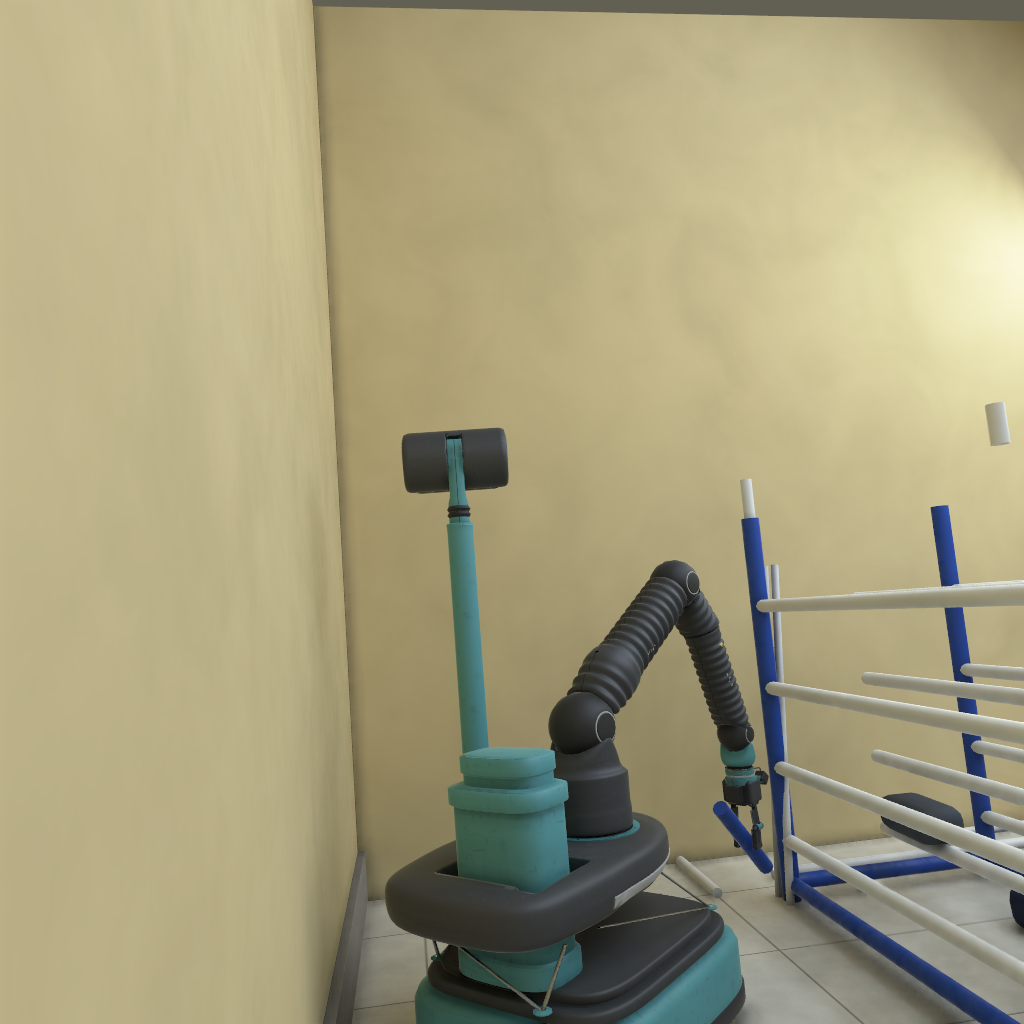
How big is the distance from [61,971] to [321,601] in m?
1.306

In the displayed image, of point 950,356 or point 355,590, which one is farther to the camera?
point 950,356

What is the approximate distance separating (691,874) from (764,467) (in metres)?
1.174

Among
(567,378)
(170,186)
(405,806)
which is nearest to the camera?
(170,186)

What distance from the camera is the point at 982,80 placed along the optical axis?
9.190 ft

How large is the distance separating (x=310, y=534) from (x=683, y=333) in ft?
4.825

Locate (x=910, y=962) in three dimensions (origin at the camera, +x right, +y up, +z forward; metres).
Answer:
(0.719, -0.812, 1.504)

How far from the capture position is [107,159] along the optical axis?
0.507 m

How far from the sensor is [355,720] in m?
2.277

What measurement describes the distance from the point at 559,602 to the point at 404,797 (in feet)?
2.239

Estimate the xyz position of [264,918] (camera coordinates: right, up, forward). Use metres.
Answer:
(-0.255, -0.420, 0.861)

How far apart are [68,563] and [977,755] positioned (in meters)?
2.243

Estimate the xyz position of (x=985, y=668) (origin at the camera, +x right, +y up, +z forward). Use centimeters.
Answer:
(114.7, -37.9, 202.1)

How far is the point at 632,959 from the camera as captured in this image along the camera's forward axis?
130.4 cm

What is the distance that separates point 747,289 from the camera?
8.505ft

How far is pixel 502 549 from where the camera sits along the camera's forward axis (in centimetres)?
239.0

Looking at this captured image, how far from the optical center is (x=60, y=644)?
1.293 ft

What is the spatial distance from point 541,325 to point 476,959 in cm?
175.9

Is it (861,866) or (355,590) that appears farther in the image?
(355,590)

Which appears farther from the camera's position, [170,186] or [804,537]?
[804,537]

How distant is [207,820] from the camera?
0.651 metres

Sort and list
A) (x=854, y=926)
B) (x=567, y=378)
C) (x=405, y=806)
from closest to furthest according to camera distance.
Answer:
(x=854, y=926)
(x=405, y=806)
(x=567, y=378)

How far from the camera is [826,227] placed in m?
2.655
